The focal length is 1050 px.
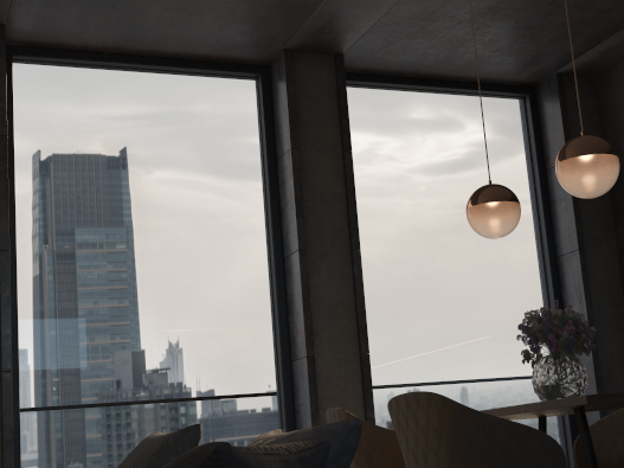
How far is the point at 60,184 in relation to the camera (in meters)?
5.82

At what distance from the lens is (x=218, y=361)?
591 cm

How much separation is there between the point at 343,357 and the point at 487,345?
1132mm

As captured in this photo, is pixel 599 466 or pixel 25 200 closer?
pixel 599 466

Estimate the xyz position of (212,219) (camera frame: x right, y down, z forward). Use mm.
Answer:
(-567, -81, 6082)

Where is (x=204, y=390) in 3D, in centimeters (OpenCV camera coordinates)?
(-59, 86, 584)

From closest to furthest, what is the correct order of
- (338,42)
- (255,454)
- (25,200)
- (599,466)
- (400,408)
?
(255,454) < (400,408) < (599,466) < (25,200) < (338,42)

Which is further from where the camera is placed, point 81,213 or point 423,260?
point 423,260

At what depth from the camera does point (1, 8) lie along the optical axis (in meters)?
5.42

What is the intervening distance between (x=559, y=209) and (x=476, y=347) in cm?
110

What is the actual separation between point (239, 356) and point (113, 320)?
73cm

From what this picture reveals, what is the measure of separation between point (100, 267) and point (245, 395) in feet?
3.51

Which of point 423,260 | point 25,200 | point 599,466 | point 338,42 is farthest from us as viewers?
point 423,260

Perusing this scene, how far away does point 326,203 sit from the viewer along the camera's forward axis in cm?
606

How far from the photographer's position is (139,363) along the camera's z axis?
18.9 ft

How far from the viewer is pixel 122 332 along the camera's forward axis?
576 centimetres

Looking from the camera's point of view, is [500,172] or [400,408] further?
[500,172]

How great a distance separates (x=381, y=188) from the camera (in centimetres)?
652

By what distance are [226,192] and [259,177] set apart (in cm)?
23

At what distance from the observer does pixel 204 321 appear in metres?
5.93

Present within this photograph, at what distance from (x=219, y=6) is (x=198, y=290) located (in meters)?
1.57

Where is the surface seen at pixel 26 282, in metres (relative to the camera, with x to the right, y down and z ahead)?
(-1.49, 0.26, 5.64)

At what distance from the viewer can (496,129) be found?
22.7 feet
